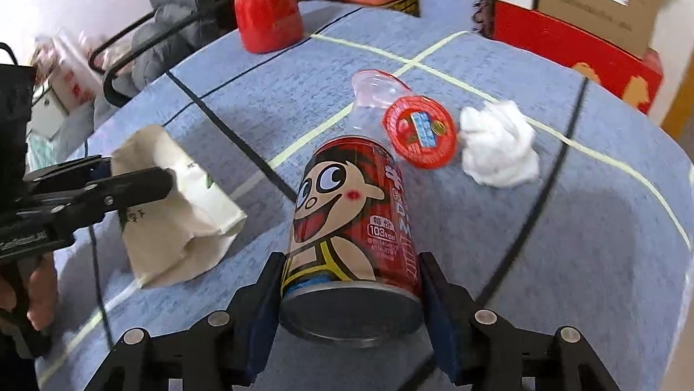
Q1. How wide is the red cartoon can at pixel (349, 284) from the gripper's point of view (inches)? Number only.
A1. 1.8

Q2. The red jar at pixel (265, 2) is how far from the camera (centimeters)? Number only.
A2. 29.7

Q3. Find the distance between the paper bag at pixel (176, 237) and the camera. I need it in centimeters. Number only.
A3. 15.2

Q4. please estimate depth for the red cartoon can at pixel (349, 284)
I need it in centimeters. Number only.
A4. 8.9

